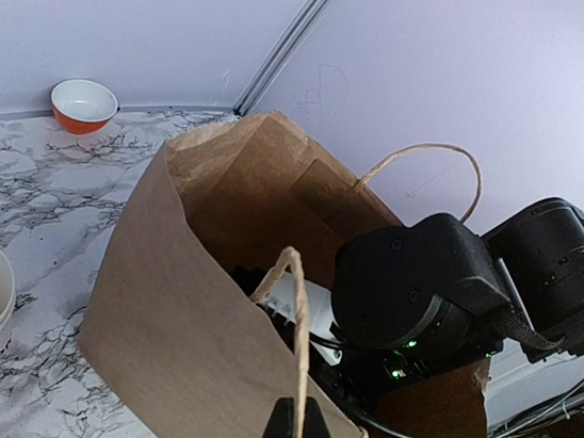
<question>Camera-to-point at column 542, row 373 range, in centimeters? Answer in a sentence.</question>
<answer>The depth is 56.2 cm.</answer>
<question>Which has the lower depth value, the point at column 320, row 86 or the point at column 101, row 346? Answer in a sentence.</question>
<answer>It's the point at column 101, row 346.</answer>
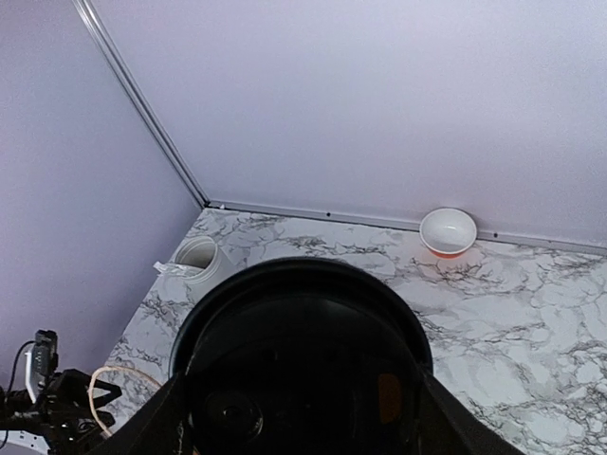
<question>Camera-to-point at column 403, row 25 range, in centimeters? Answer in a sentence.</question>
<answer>The depth is 41.3 cm.</answer>
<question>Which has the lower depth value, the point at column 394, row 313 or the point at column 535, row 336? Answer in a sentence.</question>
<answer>It's the point at column 394, row 313.</answer>
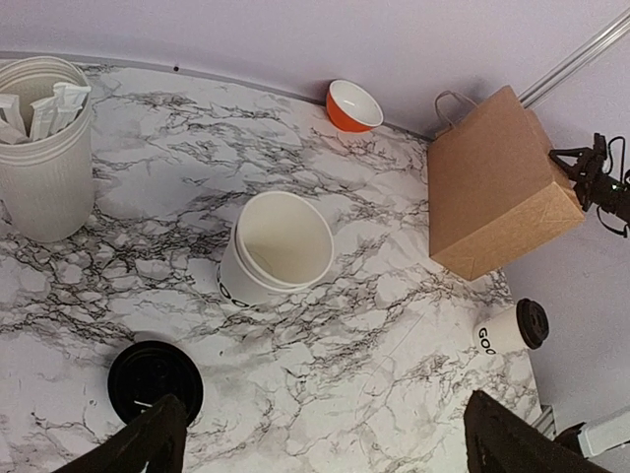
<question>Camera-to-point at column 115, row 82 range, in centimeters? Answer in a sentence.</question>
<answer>The depth is 38.9 cm.</answer>
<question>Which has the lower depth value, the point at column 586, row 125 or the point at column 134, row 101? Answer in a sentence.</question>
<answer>It's the point at column 134, row 101.</answer>
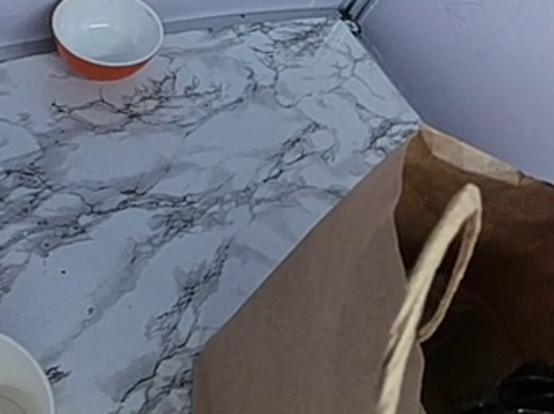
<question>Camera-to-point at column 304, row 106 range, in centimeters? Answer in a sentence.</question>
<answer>The depth is 66.0 cm.</answer>
